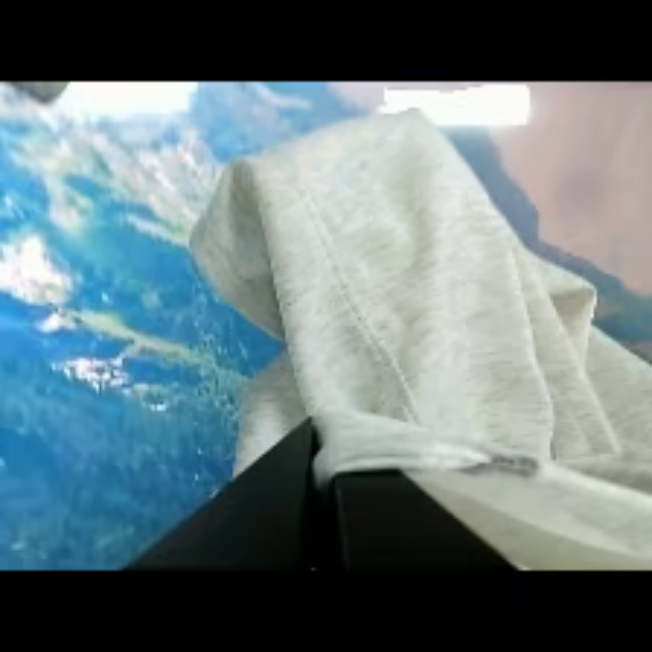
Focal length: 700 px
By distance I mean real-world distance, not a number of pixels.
The vector from the spot at pixel (231, 382) to the spot at pixel (56, 499) has a length of 0.113 m.
Measured from the camera, the spot at pixel (56, 499) is 0.340 m away.
The distance between the lens and the spot at pixel (45, 342) is 0.338 m.
The distance between the lens and the spot at pixel (231, 382) is 0.401 m.
The depth at the spot at pixel (80, 376) is 0.347 m.
The spot at pixel (21, 228) lies at roughly 0.334 m from the camera.
